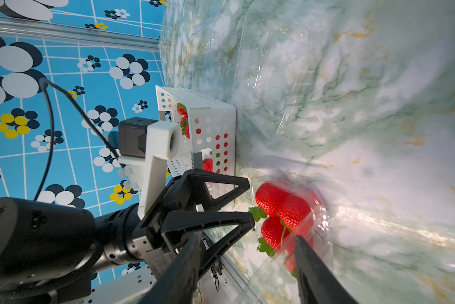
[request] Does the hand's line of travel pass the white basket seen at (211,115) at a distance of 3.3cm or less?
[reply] No.
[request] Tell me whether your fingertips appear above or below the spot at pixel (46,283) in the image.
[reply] Above.
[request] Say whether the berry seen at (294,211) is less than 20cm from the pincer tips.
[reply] Yes.
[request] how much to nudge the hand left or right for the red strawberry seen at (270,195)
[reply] Right by 3.6cm.
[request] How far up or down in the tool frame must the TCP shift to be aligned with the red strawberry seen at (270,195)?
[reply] Down by 5.5cm.
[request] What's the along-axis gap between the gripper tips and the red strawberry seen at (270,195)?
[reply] Approx. 10.3cm.
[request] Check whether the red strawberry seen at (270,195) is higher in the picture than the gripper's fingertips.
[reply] Yes.
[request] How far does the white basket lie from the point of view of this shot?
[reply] Approx. 26.1cm.
